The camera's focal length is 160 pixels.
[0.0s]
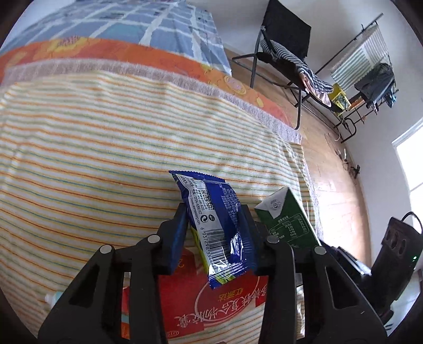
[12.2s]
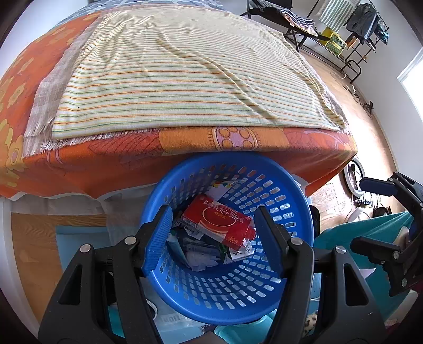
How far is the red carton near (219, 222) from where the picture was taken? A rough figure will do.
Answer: 33 centimeters.
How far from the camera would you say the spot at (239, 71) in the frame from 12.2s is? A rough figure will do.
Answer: 22 centimeters.
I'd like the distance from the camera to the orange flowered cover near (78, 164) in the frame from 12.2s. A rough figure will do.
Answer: 13 centimeters.
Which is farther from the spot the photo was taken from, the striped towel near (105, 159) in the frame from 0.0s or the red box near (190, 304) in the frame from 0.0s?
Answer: The striped towel.
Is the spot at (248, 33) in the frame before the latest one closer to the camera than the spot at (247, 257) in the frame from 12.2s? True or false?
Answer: False.
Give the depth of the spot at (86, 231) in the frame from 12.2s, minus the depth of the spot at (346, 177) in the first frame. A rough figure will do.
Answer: -116 centimeters.
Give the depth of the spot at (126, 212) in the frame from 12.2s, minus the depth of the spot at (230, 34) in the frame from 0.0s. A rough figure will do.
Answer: -78 centimeters.
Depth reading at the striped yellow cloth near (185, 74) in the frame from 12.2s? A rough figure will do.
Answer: 19 centimeters.
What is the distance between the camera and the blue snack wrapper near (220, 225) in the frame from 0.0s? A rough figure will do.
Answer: 11 centimeters.
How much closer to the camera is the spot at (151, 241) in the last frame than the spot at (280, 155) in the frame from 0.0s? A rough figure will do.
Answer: 20 centimeters.
